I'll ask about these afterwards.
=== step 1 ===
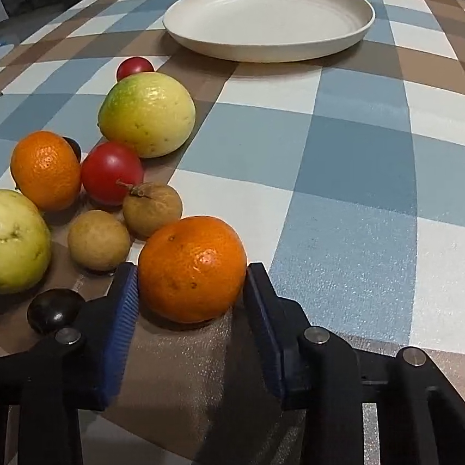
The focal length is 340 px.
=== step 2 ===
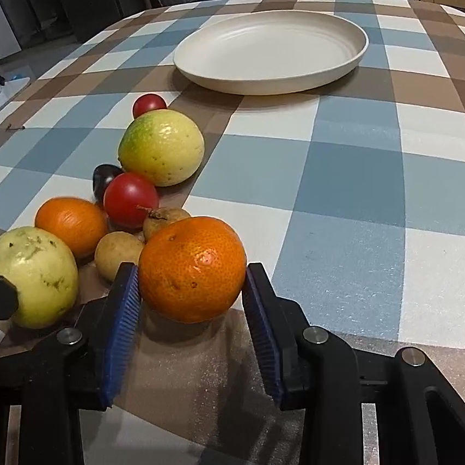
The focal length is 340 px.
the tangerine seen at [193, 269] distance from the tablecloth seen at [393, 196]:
13.4 cm
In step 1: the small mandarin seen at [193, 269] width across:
3.8 cm
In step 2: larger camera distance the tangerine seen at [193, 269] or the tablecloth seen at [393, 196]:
the tablecloth
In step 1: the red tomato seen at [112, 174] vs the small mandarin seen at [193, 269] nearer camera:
the small mandarin
